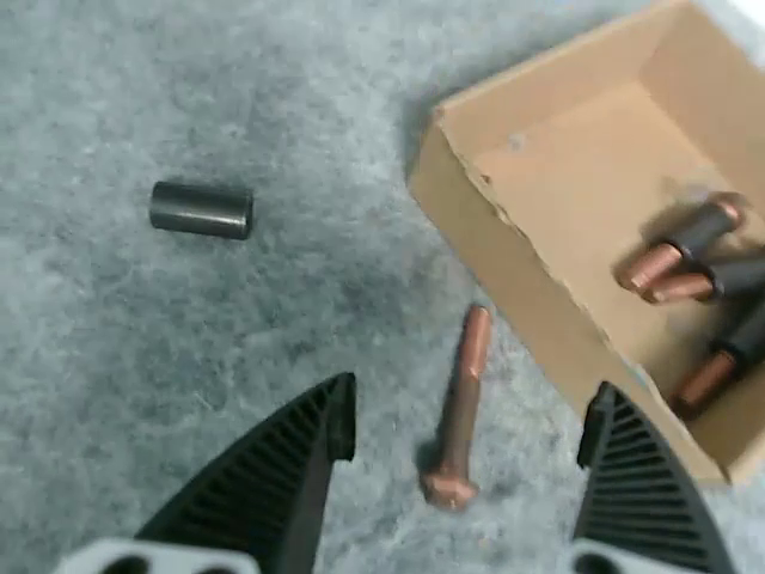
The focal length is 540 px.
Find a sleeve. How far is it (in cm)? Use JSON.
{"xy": [202, 209], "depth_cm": 20.1}
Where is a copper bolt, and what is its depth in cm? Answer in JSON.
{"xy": [460, 407], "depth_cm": 20.4}
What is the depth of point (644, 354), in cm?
23.5
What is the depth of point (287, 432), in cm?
10.5
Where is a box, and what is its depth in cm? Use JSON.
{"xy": [573, 178], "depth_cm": 26.9}
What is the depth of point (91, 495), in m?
0.170
